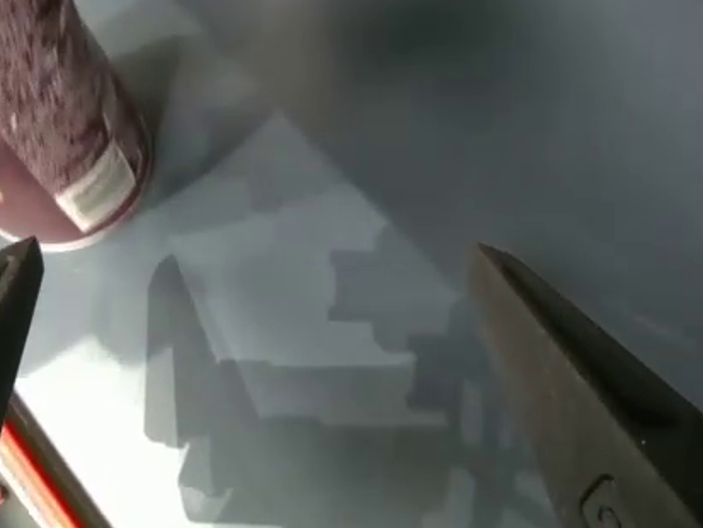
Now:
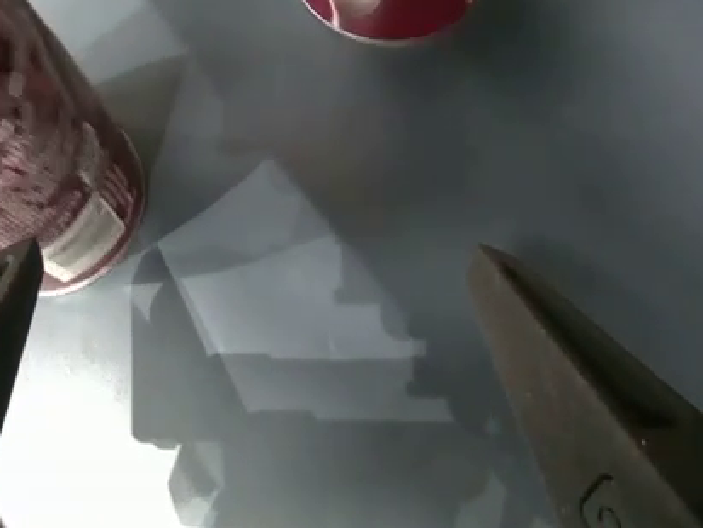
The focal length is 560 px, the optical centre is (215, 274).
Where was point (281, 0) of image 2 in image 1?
out of view
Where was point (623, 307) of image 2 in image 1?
[551, 169]
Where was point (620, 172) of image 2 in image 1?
[542, 57]
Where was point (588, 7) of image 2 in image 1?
out of view
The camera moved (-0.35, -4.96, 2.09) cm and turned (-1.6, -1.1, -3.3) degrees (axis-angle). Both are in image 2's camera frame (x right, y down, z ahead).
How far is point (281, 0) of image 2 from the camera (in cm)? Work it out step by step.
In image 1: out of view, so can't triangulate
Depth by eye ~ 21.6 cm
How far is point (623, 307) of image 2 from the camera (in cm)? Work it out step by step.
In image 1: (551, 169)
Lens distortion: small
Corrected for the turn = (551, 169) rotated by (1.6, 1.1, 3.3) degrees = (574, 172)
Parallax in y = 172 - 307 = -135 px
Pixels from centre = 172 - 274 = -102 px
Depth = (focal length * move down - pixels from centre * move ahead) / parallax = (560 * (-4.96) - (-102) * 2.09) / (-135) = (-2777.6 - (-213.18)) / (-135) = -2564.42 / (-135) = 19.0 cm
